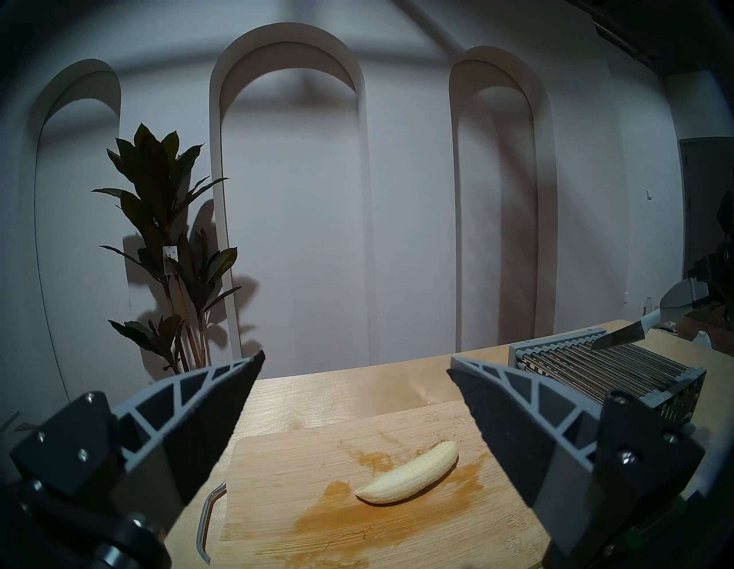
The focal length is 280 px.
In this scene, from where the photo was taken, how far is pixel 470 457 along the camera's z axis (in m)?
0.301

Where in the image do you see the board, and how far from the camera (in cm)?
(278, 532), 22.1 cm

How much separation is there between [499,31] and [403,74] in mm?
845

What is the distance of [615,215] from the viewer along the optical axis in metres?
1.892

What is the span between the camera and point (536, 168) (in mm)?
1889

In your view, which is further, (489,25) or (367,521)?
(489,25)

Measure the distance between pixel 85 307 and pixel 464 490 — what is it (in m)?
2.094

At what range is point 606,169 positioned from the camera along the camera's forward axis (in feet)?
5.962

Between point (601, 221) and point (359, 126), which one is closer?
point (359, 126)

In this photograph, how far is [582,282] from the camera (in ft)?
6.183

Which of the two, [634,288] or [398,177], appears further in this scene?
[634,288]

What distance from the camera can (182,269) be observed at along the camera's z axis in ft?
3.905

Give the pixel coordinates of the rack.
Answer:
[619, 373]

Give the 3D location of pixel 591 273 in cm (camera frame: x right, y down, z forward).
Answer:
(174.6, -6.6, 189.6)

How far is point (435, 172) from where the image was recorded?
153.5cm

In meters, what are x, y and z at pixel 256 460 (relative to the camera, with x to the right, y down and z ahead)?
(-0.127, 0.216, 0.314)

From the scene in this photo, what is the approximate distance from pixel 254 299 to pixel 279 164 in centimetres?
79.7

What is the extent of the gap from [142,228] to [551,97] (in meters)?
2.527

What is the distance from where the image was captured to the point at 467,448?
317mm
